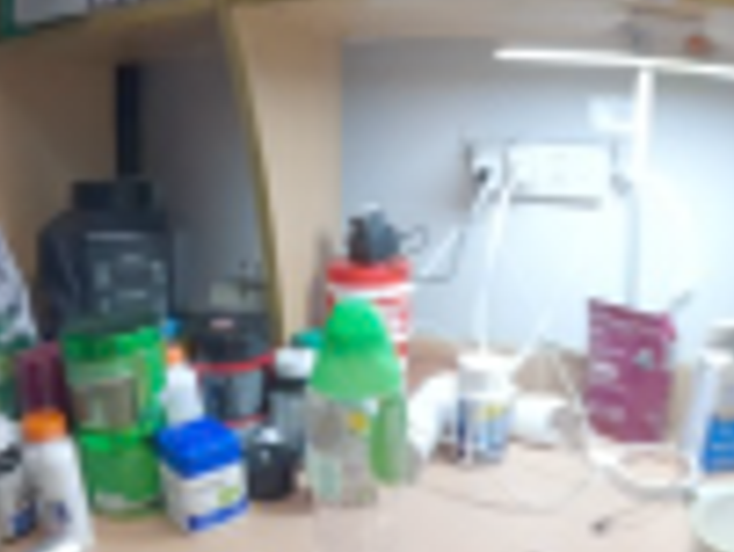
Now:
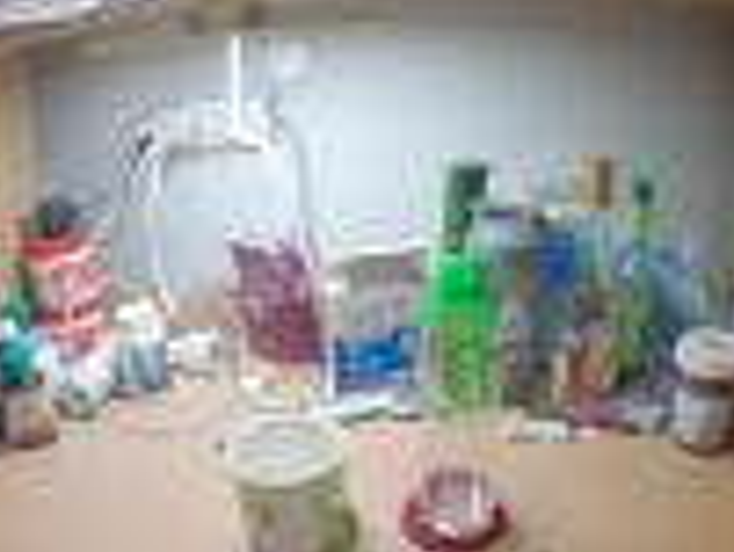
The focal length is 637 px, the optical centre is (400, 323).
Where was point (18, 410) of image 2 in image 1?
[333, 461]
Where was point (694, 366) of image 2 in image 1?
out of view
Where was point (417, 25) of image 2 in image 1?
out of view
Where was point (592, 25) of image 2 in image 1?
out of view
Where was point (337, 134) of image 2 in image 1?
[673, 199]
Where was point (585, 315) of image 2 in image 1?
out of view
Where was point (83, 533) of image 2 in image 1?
out of view
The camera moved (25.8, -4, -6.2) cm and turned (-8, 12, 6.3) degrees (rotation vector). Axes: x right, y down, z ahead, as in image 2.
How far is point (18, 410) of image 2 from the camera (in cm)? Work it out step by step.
In image 1: (333, 461)
Lens distortion: too large to triangulate
Depth ≈ 60.3 cm
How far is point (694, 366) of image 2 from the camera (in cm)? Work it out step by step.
In image 1: out of view, so can't triangulate
Depth ≈ 57.9 cm
